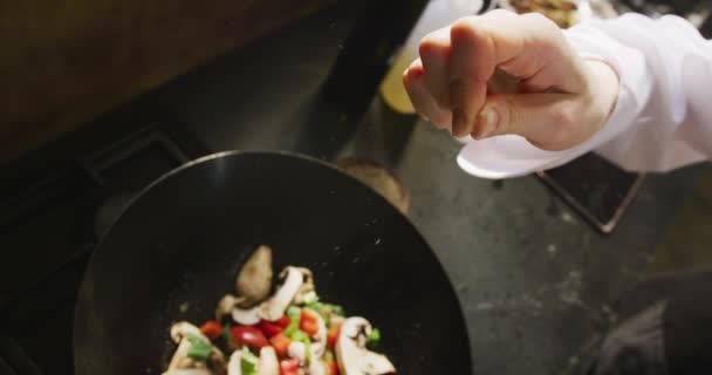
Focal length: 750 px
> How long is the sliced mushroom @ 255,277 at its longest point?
Around 46 millimetres
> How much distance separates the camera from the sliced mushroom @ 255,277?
Around 537 millimetres
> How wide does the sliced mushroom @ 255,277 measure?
Around 24 millimetres
